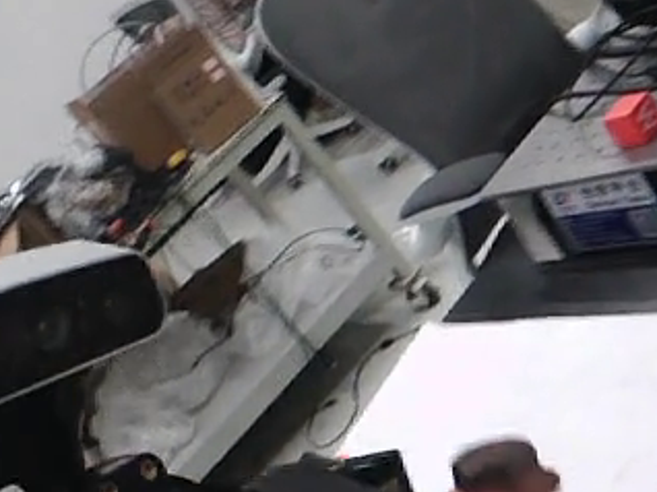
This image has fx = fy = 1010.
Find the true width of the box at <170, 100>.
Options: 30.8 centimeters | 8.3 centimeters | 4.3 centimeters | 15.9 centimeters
30.8 centimeters
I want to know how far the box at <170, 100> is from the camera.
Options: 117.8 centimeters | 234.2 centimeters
234.2 centimeters
